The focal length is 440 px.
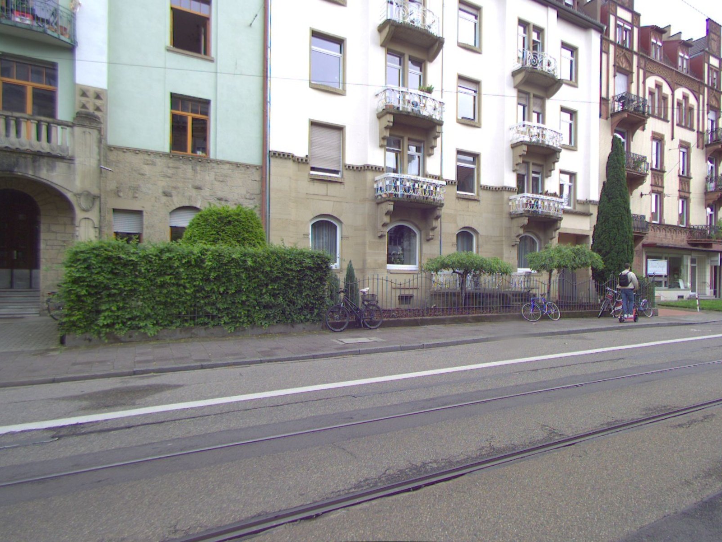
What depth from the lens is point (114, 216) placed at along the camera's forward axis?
49.1 ft

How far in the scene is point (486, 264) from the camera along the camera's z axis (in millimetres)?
15882

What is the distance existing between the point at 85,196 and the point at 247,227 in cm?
468

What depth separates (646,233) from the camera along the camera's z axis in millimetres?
28422

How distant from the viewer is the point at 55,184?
12448 mm

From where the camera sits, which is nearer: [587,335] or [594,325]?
[587,335]

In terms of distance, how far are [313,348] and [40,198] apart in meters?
10.2

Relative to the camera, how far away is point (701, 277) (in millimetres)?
31811

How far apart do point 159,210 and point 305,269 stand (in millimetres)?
6953

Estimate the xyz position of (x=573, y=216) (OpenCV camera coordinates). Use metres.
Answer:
(12.23, -3.04, 24.73)

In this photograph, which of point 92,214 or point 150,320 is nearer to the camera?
point 150,320

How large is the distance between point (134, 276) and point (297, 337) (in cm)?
359

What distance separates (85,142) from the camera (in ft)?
41.8

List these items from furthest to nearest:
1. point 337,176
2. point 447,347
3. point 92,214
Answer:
point 337,176 → point 92,214 → point 447,347

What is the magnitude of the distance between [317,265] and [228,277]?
2191mm

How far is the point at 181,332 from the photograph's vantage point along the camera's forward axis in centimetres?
1009

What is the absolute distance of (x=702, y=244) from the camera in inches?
1183

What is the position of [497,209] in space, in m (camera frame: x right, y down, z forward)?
(6.94, -3.00, 22.17)

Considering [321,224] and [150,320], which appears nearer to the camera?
[150,320]

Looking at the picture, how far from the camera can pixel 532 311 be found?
15002 mm

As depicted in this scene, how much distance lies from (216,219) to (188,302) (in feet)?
7.31

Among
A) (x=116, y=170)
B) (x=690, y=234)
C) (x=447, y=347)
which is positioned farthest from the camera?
(x=690, y=234)

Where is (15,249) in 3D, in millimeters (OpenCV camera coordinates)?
(-10812, -648, 14760)
